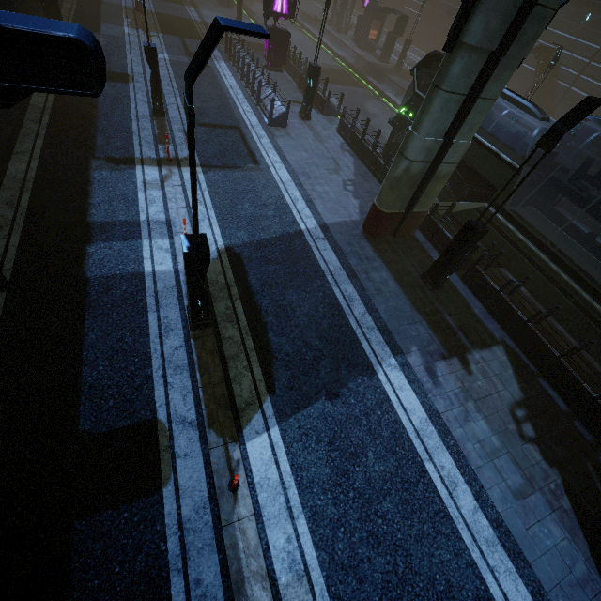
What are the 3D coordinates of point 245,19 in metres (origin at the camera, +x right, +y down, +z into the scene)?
(-5.32, -27.22, 29.08)

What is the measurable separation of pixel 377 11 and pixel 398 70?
6.75 m

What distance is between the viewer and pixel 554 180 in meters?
9.20

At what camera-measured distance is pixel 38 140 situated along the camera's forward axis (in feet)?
34.1

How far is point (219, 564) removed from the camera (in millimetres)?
4770

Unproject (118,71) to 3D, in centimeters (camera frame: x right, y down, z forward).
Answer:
(-925, -1165, 1530)

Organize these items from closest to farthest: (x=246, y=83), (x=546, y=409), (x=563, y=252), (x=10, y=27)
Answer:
1. (x=10, y=27)
2. (x=546, y=409)
3. (x=563, y=252)
4. (x=246, y=83)

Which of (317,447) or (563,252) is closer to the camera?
(317,447)

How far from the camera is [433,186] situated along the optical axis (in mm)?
9977

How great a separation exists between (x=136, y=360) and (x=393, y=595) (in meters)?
6.40

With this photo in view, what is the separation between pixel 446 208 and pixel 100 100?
1552 centimetres

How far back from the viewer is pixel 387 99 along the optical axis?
83.4 ft

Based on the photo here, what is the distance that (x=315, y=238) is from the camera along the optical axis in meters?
10.4

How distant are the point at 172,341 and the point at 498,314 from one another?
9766 millimetres

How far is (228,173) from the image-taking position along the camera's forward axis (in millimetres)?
11742

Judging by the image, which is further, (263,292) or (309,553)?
(263,292)

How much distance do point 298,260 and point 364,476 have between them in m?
6.09

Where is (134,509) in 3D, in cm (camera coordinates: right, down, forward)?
(-272, 343, 494)

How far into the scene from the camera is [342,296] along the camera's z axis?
8.97m

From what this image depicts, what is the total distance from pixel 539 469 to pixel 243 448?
679 cm

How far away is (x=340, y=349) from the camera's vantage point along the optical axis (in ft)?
25.5

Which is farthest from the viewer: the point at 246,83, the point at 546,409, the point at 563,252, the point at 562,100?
the point at 562,100

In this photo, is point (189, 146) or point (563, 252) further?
point (563, 252)
